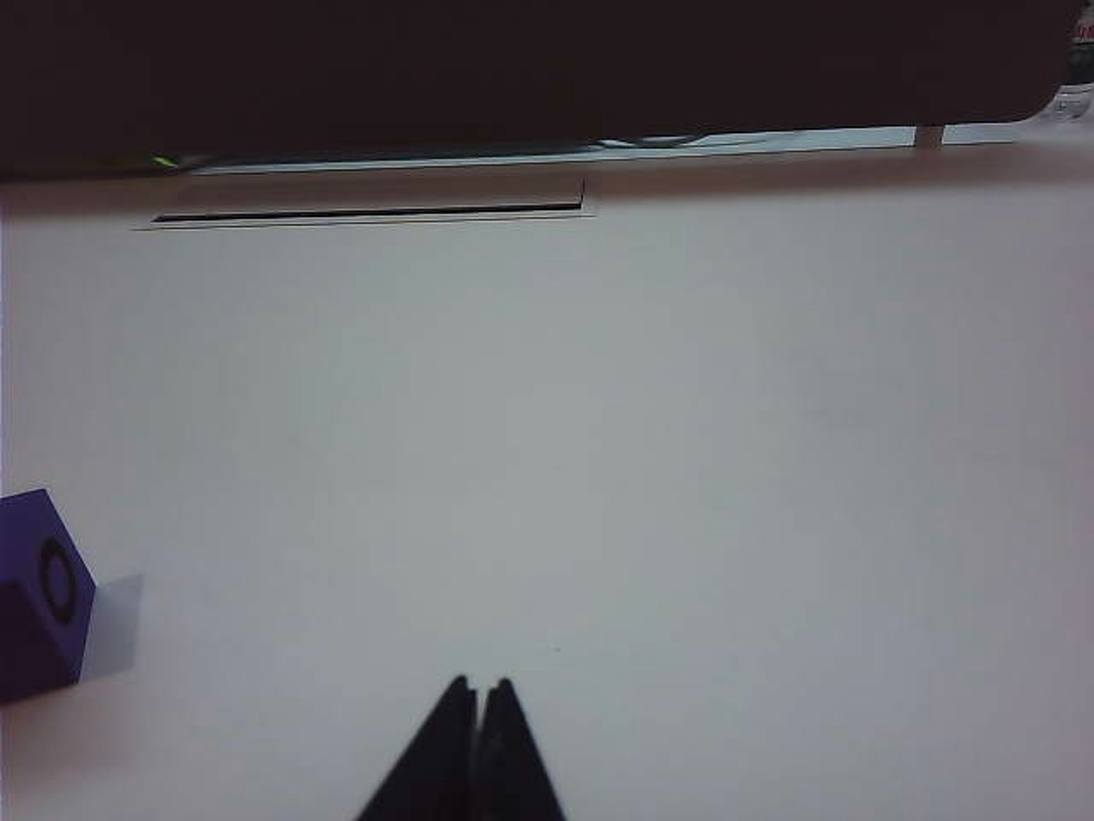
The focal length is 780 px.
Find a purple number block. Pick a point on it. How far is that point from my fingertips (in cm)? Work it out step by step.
Where the fingertips would meet: at (484, 710), depth: about 9.6 cm
Purple number block: at (38, 596), depth: about 25.4 cm
Forward = object depth - fingertip depth = 25.4 - 9.6 = 15.8 cm
Right of the fingertips: about -16.0 cm
Down from the fingertips: about 2.4 cm
Distance = sqrt(forward^2 + right^2 + down^2) = sqrt(15.8^2 + (-16.0)^2 + 2.4^2) = 22.6 cm
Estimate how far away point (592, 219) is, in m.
0.62
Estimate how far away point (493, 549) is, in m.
0.32
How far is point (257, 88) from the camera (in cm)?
72.3
